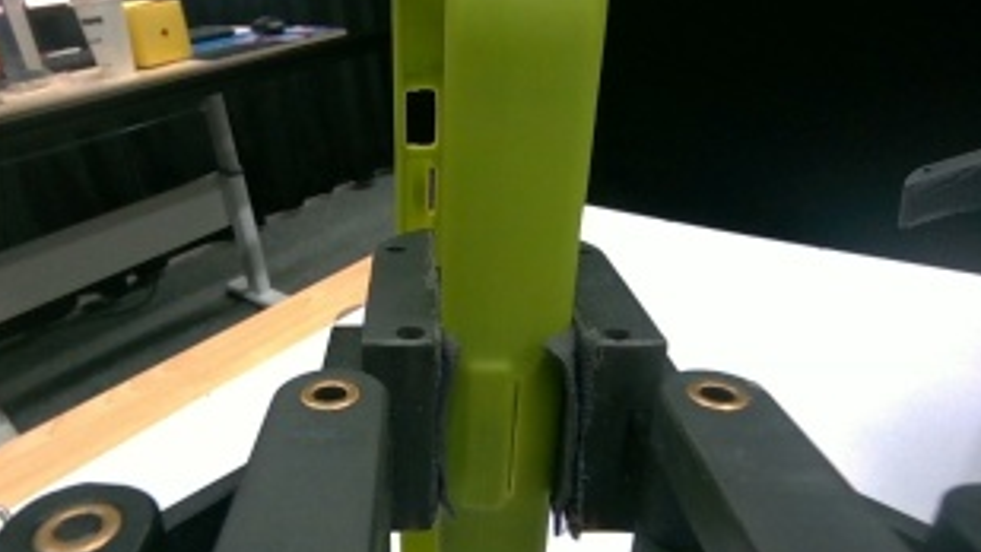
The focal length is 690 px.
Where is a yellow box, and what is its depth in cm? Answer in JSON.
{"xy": [157, 23], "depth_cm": 125.2}
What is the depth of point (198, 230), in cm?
188.5
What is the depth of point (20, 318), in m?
1.940
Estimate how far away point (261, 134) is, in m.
2.383
